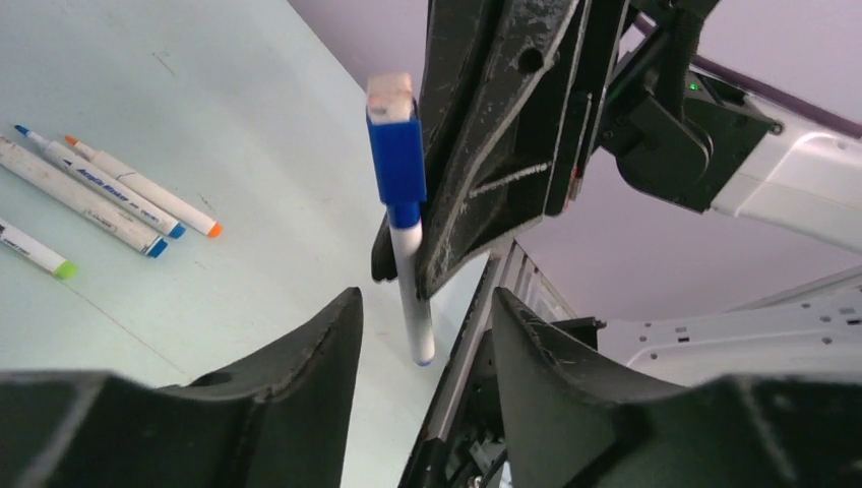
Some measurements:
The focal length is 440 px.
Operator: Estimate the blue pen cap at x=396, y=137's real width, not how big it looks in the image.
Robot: 1.2 centimeters.
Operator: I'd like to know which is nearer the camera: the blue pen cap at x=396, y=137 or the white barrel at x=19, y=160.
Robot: The blue pen cap.
